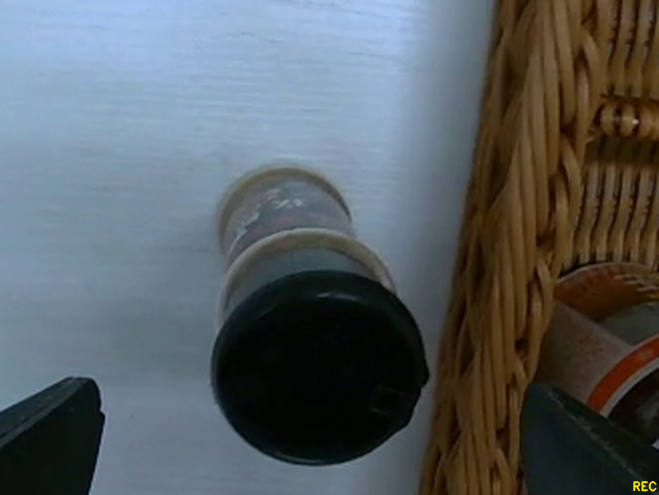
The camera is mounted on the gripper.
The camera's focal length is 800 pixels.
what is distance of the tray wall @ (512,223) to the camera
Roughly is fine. Maybe 19 centimetres.
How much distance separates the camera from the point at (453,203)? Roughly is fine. I'd say 25 centimetres.
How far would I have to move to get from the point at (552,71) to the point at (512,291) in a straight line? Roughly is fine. It's about 5 centimetres.
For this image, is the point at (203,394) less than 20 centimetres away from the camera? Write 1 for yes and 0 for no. 0
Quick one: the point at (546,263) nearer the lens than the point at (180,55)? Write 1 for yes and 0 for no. 1
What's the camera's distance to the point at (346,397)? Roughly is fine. It's roughly 15 centimetres from the lens.
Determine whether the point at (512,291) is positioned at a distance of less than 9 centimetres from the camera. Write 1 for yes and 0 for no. 0
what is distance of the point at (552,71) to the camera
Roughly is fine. Close to 18 centimetres.
